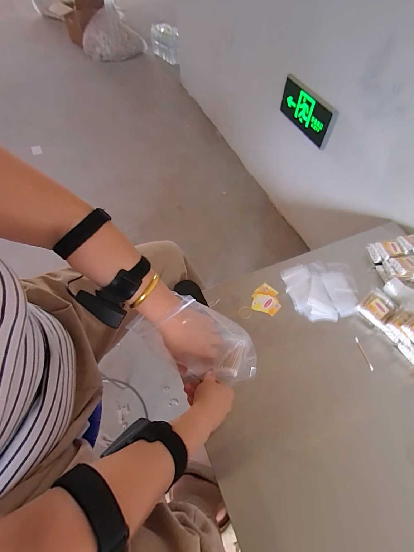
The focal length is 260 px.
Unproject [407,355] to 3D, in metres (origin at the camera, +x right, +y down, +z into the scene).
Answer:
(0.445, 0.174, 0.537)

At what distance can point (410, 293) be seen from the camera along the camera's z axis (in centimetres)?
59.3

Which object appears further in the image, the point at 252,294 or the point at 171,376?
the point at 171,376

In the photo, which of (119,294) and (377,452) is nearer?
(119,294)

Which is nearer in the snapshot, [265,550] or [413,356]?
[265,550]

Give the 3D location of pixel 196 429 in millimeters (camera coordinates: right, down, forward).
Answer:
(-8, 200, 365)

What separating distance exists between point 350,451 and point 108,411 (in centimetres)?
74.4

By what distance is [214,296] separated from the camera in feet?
2.13

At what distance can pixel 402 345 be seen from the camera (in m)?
0.54

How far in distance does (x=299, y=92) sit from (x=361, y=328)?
925 millimetres

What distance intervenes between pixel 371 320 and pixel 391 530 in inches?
14.02

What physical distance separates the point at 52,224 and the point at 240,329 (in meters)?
0.36

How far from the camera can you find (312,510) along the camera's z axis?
0.43 metres

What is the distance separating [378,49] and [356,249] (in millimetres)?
543

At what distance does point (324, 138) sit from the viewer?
3.039 ft

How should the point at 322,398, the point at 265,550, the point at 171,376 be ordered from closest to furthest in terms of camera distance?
the point at 265,550 → the point at 322,398 → the point at 171,376

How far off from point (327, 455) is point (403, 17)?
37.49 inches

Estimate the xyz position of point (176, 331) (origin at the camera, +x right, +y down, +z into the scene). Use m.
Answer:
(-0.041, 0.083, 0.421)

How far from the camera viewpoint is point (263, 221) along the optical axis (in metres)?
1.38

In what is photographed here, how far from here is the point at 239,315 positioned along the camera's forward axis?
62.4cm

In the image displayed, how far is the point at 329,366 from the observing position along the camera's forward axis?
543 mm

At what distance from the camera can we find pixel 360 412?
48.8 centimetres

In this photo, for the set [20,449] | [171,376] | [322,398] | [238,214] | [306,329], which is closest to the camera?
[20,449]
